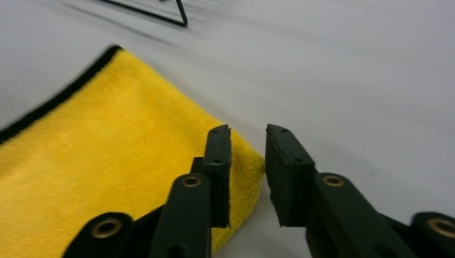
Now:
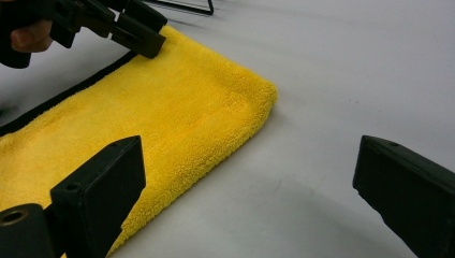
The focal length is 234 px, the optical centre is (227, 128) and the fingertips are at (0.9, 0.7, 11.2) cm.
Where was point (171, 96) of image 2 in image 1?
[128, 162]
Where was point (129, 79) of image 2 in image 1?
[74, 126]
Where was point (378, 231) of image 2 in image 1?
out of view
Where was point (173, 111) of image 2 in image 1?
[131, 188]
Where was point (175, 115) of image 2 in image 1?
[134, 196]
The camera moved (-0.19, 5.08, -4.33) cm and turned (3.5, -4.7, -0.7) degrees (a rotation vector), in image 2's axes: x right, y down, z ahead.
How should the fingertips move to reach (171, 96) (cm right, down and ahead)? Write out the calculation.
Match in image 1: (128, 162)
Lens distortion: small
Corrected for the turn = (128, 162) rotated by (-3.5, 4.7, 0.7) degrees = (149, 174)
Parallax in y = 174 - 96 = 78 px
Pixels from centre = 174 - 128 = 46 px
Depth = (focal length * move down - pixels from centre * move ahead) / parallax = (234 * 5.08 - 46 * (-4.33)) / 78 = (1188.72 - (-199.18)) / 78 = 1387.9 / 78 = 17.8 cm
Right of the camera = (x - centre x) * depth / focal length = (171 - 227) * 17.8 / 234 = -4.3 cm
Down from the camera = (y - centre y) * depth / focal length = (96 - 128) * 17.8 / 234 = -2.4 cm
From the fingertips = (right, down, depth) - fingertips = (-4.3, -2.4, 17.8) - (0.9, 0.7, 11.2) = (-5.2, -3.1, 6.6) cm
Would closing now pinch that exact spot? no
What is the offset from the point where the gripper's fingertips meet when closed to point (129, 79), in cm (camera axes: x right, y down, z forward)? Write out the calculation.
Match in image 1: (74, 126)
Lens distortion: small
Corrected for the turn = (74, 126) rotated by (-3.5, 4.7, 0.7) degrees = (100, 138)
Parallax in y = 138 - 79 = 59 px
Pixels from centre = 138 - 128 = 10 px
Depth = (focal length * move down - pixels from centre * move ahead) / parallax = (234 * 5.08 - 10 * (-4.33)) / 59 = (1188.72 - (-43.3)) / 59 = 1232.02 / 59 = 20.9 cm
Right of the camera = (x - centre x) * depth / focal length = (129 - 227) * 20.9 / 234 = -8.8 cm
Down from the camera = (y - centre y) * depth / focal length = (79 - 128) * 20.9 / 234 = -4.4 cm
From the fingertips = (right, down, depth) - fingertips = (-8.8, -4.4, 20.9) - (0.9, 0.7, 11.2) = (-9.7, -5.1, 9.7) cm
Would closing now pinch that exact spot? no
